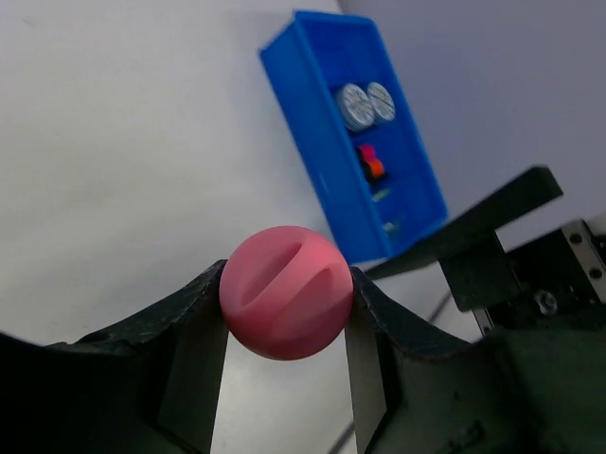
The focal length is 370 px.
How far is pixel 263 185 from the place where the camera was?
47.7 cm

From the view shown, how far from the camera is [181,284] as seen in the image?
1.239 feet

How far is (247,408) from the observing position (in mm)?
397

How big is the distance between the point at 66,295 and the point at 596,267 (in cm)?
37.2

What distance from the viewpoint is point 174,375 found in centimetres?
8.1

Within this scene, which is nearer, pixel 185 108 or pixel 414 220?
pixel 185 108

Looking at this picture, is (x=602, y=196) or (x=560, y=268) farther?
(x=602, y=196)

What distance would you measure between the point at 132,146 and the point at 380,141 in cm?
41.5

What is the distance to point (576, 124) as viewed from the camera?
568mm

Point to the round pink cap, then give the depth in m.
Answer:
[286,291], 0.111 m

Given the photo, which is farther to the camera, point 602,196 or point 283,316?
point 602,196

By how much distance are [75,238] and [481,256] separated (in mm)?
326

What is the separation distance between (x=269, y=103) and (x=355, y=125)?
0.410 ft

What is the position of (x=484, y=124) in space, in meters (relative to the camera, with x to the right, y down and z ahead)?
(0.319, -0.187, 0.649)

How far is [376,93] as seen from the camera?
0.567m

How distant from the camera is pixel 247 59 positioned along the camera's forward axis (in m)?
0.504

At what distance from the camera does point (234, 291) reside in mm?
114

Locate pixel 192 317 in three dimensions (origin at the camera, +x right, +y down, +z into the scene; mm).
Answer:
(-28, 22, 93)
